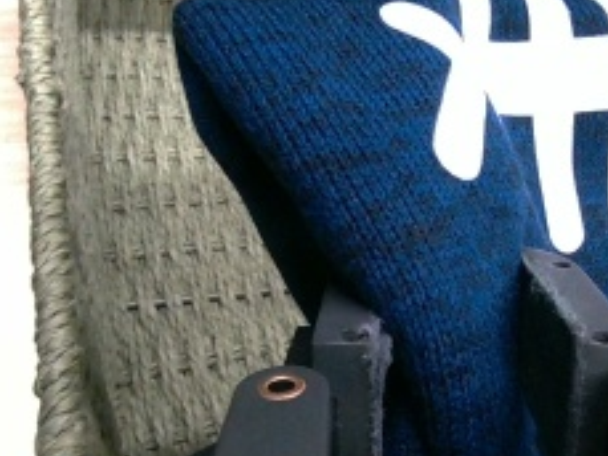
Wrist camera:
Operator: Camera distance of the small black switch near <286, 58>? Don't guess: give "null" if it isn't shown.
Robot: null
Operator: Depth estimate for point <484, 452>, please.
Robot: I'd estimate 7.9 cm.
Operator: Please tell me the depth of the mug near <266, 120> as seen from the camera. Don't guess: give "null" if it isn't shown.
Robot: null
